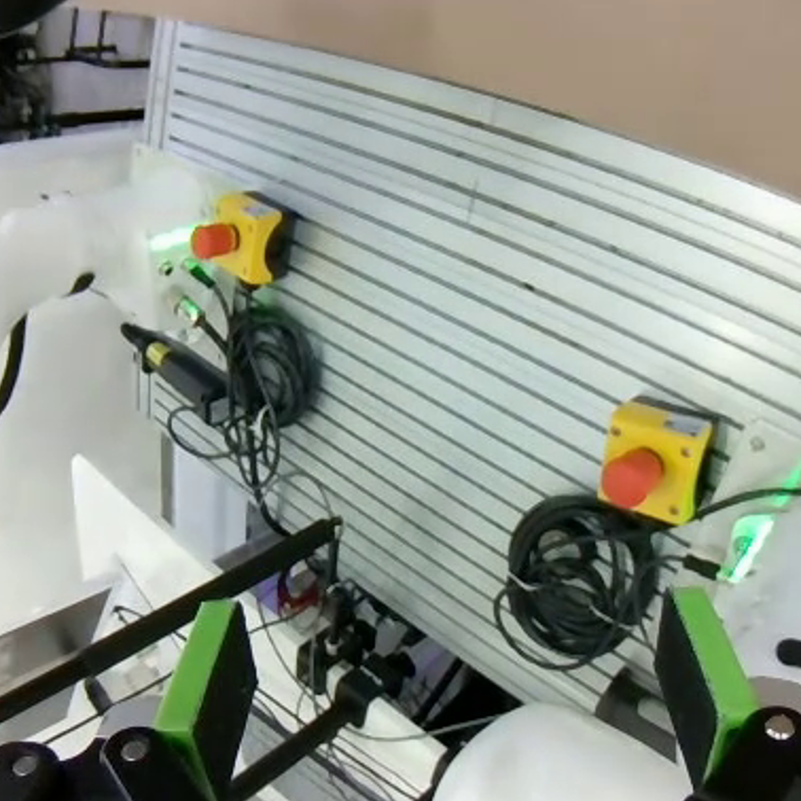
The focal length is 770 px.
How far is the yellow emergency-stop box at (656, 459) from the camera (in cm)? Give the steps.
Real size ≈ 7.6 cm
Endpoints: (606, 447), (701, 470)
Size in the image = sqrt((701 - 606)^2 + (470 - 447)^2) = 98 px
Depth = focal length * real size / size in the image = 770 * 7.6 / 98 = 59.7 cm
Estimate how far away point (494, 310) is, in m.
0.69
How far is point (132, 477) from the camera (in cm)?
237.6
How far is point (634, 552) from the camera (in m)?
0.65
